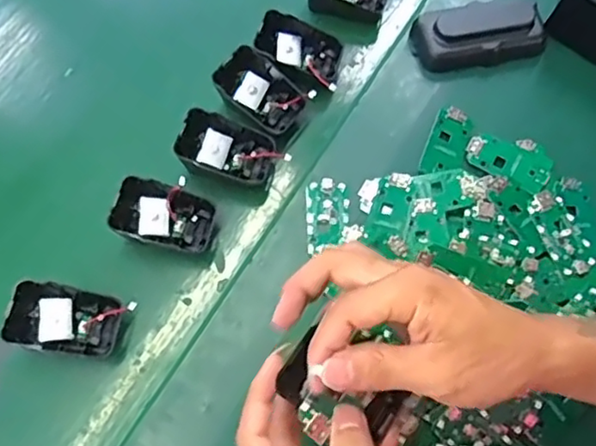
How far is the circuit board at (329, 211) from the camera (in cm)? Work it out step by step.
Opposite edges: (326, 177), (328, 246)
Real span ≈ 5.0 cm
Apparent span = √((328 − 326)² + (246 − 177)²) = 69 px
Focal length ≈ 610 px
Distance from the camera = focal length × real span ÷ apparent span = 610 × 5.0 ÷ 69 = 44.2 cm
